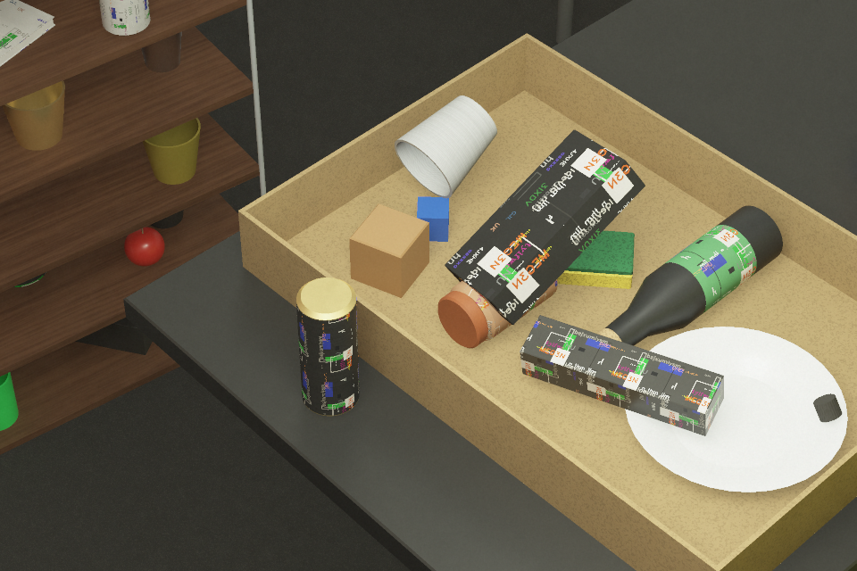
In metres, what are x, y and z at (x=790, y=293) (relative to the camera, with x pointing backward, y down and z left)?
(-1.968, 0.007, -0.352)

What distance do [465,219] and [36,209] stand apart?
1031 mm

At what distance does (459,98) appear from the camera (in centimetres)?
200.7

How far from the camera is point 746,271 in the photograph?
1.939 m

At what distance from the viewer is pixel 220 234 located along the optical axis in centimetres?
306.9

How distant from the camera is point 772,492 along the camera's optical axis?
5.872 feet

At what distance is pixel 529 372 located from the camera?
1.856 m

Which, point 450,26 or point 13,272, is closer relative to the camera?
point 13,272

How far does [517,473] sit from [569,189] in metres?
0.274

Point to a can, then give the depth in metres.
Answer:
(328, 346), 1.786 metres

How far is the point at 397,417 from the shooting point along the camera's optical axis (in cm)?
185.6

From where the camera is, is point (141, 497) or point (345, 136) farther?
point (345, 136)

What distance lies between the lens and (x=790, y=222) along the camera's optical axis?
6.476ft

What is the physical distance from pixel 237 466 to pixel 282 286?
1.048 m

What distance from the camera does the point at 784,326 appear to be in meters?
1.936

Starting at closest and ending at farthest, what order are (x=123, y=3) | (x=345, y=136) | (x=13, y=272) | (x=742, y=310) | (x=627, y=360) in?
(x=627, y=360) < (x=742, y=310) < (x=123, y=3) < (x=13, y=272) < (x=345, y=136)

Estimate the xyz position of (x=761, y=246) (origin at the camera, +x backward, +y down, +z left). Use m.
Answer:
(-1.946, -0.037, -0.321)

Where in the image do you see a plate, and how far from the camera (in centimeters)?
(751, 415), 185.0 centimeters

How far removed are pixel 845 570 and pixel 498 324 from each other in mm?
391
